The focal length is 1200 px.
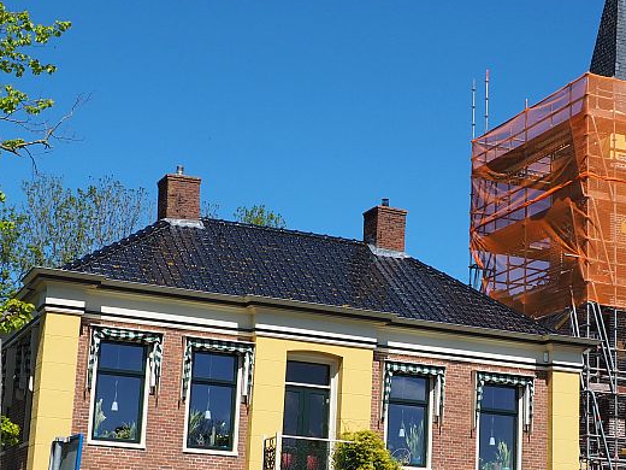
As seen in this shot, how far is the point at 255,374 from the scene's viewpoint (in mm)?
25697

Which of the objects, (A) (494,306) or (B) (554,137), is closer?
(A) (494,306)

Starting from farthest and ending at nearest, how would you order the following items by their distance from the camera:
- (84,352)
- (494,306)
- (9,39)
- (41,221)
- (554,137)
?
(41,221) → (554,137) → (494,306) → (84,352) → (9,39)

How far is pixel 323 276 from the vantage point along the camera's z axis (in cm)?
2848

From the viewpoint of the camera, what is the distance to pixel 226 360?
85.5 ft

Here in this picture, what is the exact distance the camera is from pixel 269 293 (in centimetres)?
2691

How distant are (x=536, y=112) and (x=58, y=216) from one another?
1675 cm

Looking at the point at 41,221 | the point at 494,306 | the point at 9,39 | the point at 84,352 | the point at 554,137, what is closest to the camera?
the point at 9,39

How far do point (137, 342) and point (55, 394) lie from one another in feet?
6.79

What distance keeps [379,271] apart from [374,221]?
1.91m

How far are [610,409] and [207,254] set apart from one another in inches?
472

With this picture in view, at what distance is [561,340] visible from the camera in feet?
93.2

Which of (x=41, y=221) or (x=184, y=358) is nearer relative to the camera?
(x=184, y=358)

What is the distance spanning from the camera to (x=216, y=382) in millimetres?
25828

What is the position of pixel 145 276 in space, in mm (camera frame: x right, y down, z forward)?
(-3616, 902, 26010)

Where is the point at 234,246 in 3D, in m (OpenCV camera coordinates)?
(-1.87, 0.28, 28.62)

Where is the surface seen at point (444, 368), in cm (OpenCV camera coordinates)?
(306, 309, 2765)

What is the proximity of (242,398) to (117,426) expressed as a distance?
2.72m

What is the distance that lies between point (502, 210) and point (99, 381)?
54.2 ft

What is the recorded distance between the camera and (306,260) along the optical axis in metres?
29.0

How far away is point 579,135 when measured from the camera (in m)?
34.0

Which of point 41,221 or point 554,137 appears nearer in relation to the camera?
point 554,137

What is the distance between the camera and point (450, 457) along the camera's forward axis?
1067 inches
